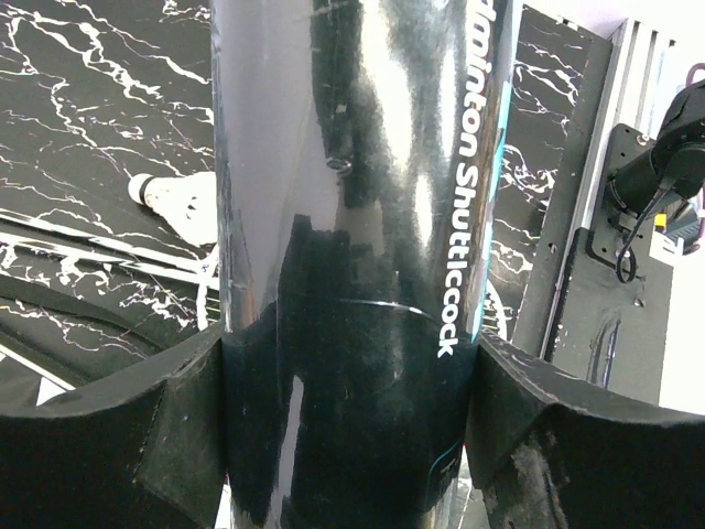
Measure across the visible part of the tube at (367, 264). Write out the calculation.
Actual size ≈ 5.7 cm
Opposite edges: (220, 264), (486, 264)
Apparent size = 486 - 220 = 266 px
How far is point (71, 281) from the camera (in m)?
0.350
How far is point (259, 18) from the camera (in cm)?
7.2
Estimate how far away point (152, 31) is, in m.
0.447
